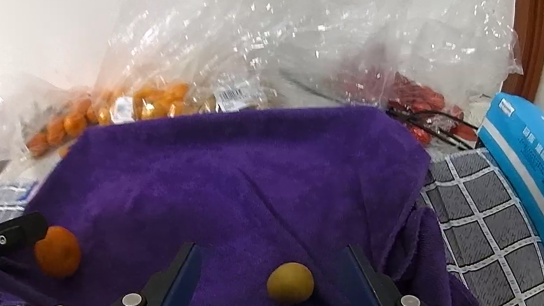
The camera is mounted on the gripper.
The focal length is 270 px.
(1) Let's figure out how wide the small yellow fruit located at <291, 282> is. (in inches)
Solution: 1.0 in
(2) Compare the depth of the purple towel located at <267, 190> and the small yellow fruit located at <291, 282>; which is closer to the camera?
Solution: the small yellow fruit
(3) What's the distance to the biggest orange located at <56, 253> from the camera position in inches?
Solution: 5.6 in
